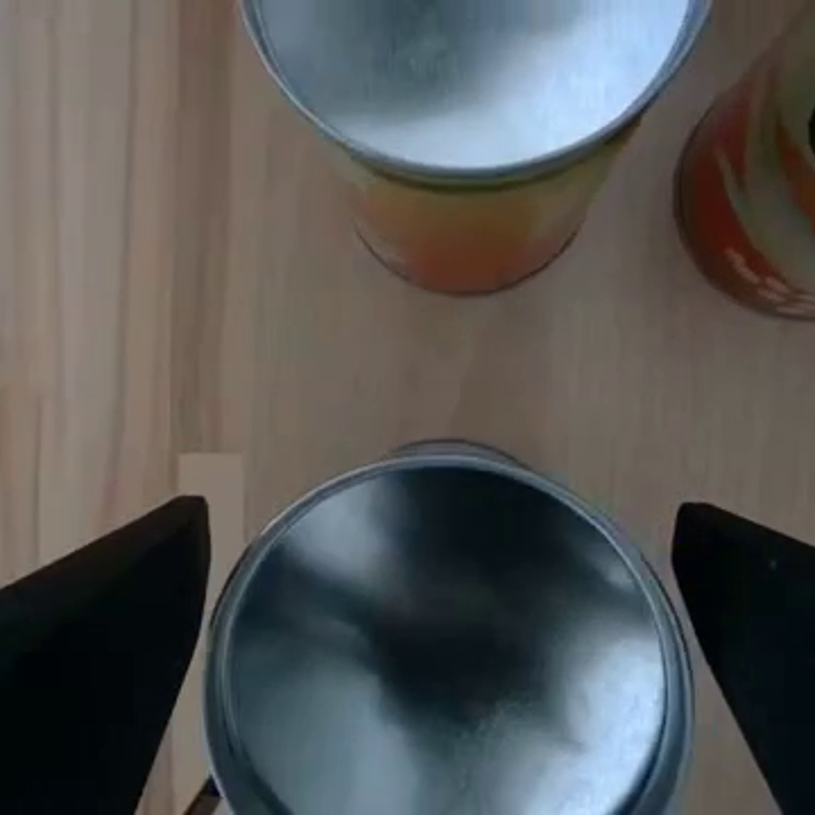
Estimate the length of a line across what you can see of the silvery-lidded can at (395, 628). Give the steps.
Actual span ≈ 6.4 cm
Edges: (209, 628), (680, 628)
Span in pixels = 680 - 209 = 471 px
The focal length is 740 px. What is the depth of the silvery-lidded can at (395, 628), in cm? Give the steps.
Distance = focal length × actual span / span in pixels = 740 × 6.4 / 471 = 10.1 cm
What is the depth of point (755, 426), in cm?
19.2
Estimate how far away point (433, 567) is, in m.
0.105
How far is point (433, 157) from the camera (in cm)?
10.6
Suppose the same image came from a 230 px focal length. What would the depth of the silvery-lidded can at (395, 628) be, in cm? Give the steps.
Distance = focal length × actual span / span in pixels = 230 × 6.4 / 471 = 3.1 cm
